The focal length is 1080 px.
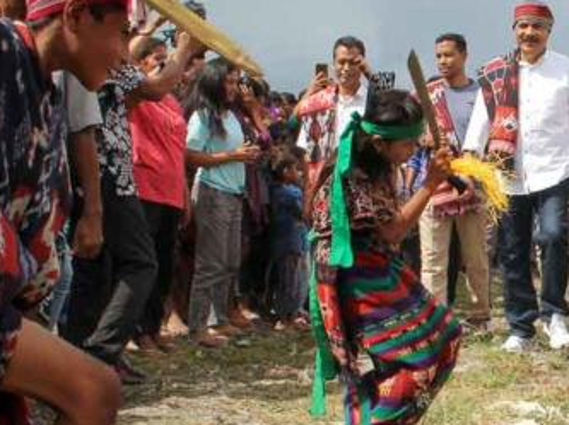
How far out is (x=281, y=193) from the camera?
9486 millimetres

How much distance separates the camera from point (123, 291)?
6040mm

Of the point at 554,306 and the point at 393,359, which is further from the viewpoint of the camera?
the point at 554,306

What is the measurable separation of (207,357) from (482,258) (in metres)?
2.36

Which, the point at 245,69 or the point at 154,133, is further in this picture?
the point at 154,133

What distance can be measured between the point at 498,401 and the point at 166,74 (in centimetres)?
261

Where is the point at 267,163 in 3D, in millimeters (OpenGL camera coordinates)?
(-146, 433, -9504)

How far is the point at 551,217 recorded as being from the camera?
7.79 m

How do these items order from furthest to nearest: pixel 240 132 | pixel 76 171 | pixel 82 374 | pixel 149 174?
1. pixel 240 132
2. pixel 149 174
3. pixel 76 171
4. pixel 82 374

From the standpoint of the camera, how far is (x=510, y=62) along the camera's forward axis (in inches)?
318

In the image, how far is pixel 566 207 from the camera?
7.86 metres

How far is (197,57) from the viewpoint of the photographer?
7.64m

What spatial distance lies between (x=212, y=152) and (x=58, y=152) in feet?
17.8

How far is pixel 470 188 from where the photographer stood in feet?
27.2

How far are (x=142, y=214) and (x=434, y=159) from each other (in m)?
2.04

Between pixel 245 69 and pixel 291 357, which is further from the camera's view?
pixel 291 357

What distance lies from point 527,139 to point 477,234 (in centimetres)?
104

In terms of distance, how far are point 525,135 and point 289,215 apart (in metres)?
2.43

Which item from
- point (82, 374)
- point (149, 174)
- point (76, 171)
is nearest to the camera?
point (82, 374)

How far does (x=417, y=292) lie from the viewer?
4.86 m

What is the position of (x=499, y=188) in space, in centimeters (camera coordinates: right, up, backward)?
(126, 14, -625)

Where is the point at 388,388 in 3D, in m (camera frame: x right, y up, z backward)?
(0.46, -0.77, -4.69)

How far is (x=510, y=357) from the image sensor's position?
7434 mm
